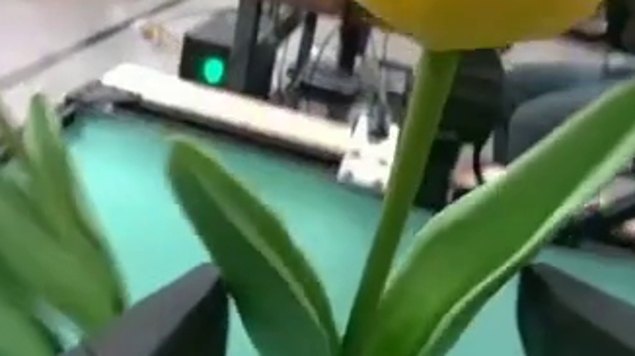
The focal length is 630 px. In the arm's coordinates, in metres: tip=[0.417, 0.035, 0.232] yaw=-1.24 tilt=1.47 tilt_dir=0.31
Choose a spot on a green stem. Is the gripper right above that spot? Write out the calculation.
Green stem: pixel (439, 63)
Where the gripper would land: (373, 324)
Error right in the picture: about -0.002 m
Error up in the picture: about -0.002 m
Picture right, in the arm's axes = (cos(yaw), sin(yaw)) = (cos(-1.24), sin(-1.24)) = (0.325, -0.946)
Picture up, in the arm's axes = (-sin(yaw), cos(yaw)) = (0.946, 0.325)
Move = error right * picture right + error up * picture up = -0.002 * (0.325, -0.946) + (-0.002) * (0.946, 0.325) = (-0.003, 0.001) m
Goal = tip + move = (0.417, 0.035) + (-0.003, 0.001) = (0.414, 0.036) m
Length of the move = sqrt((-0.003)^2 + 0.001^2) = 0.003 m
Lined up (within 0.02 m)? 0.003 < 0.02, so yes
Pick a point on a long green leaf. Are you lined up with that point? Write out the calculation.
Long green leaf: pixel (485, 236)
Where the gripper would land: (373, 324)
Error right in the picture: about 0.016 m
Error up in the picture: about 0.005 m
Picture right, in the arm's axes = (cos(yaw), sin(yaw)) = (cos(-1.24), sin(-1.24)) = (0.325, -0.946)
Picture up, in the arm's axes = (-sin(yaw), cos(yaw)) = (0.946, 0.325)
Move = error right * picture right + error up * picture up = 0.016 * (0.325, -0.946) + 0.005 * (0.946, 0.325) = (0.010, -0.014) m
Goal = tip + move = (0.417, 0.035) + (0.010, -0.014) = (0.427, 0.021) m
Length of the move = sqrt(0.010^2 + (-0.014)^2) = 0.017 m
Lined up (within 0.02 m)? 0.017 < 0.02, so yes
